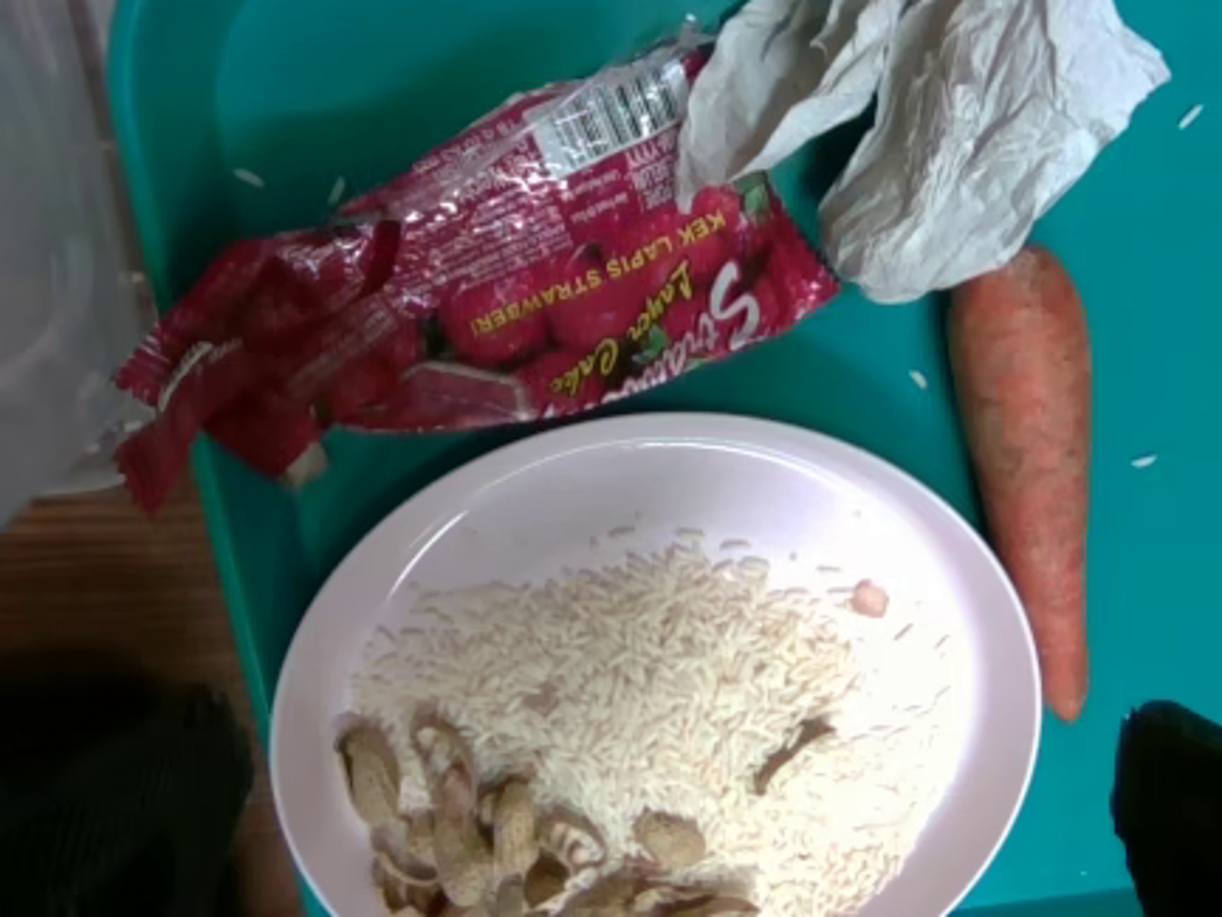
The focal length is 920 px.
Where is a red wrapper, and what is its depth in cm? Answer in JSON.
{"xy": [506, 292], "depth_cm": 18.2}
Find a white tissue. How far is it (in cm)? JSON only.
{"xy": [966, 26], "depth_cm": 13.8}
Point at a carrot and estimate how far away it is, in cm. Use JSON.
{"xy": [1023, 371], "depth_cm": 19.3}
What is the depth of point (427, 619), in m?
0.219
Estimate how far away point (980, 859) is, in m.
0.243
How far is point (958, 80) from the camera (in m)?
0.144
